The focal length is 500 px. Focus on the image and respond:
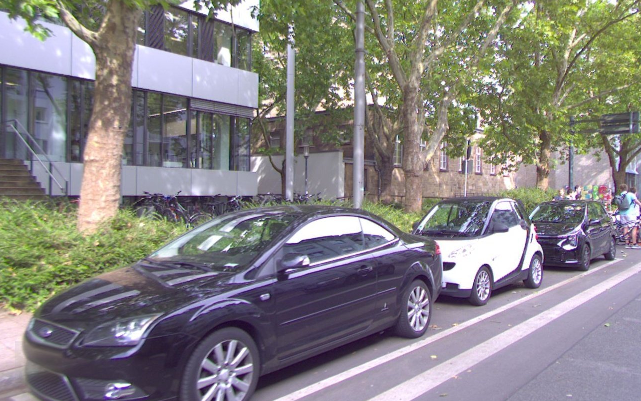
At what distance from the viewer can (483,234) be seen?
280 inches

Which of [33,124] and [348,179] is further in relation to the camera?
[348,179]

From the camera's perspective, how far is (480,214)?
869 cm

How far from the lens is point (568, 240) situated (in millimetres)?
10018

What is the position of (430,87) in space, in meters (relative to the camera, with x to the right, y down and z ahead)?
(3.63, -3.58, 15.95)

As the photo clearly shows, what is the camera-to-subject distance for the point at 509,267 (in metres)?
7.56

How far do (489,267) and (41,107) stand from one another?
18529 millimetres

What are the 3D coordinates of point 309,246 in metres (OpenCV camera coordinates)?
(-0.13, 0.53, 6.04)

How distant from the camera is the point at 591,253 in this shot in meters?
10.2

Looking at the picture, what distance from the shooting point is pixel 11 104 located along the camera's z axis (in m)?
18.5

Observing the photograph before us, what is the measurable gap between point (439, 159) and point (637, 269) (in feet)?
111

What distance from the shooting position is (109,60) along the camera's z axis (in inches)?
283

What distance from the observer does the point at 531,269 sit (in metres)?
8.08

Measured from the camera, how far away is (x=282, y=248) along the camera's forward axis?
4068mm

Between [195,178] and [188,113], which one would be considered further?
[188,113]

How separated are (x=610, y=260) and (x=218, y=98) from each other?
58.1 ft

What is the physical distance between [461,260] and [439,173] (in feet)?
123

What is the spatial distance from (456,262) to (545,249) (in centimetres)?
250

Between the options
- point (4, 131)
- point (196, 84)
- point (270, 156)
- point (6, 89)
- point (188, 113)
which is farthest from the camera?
point (270, 156)

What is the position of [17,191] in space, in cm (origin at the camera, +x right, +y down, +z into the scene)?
(-731, -23, 1252)

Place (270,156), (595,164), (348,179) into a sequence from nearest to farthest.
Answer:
(348,179)
(270,156)
(595,164)

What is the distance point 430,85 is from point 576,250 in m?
7.69

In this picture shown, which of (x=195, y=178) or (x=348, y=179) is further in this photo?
(x=348, y=179)
